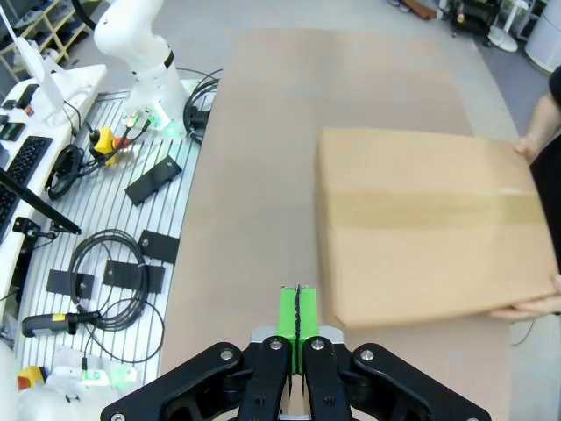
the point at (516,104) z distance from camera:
70.7 in
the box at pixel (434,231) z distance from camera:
13.7 in
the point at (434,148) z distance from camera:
15.5 in
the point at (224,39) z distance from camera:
83.8 in
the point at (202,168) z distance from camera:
23.5 in
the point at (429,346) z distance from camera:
17.4 in
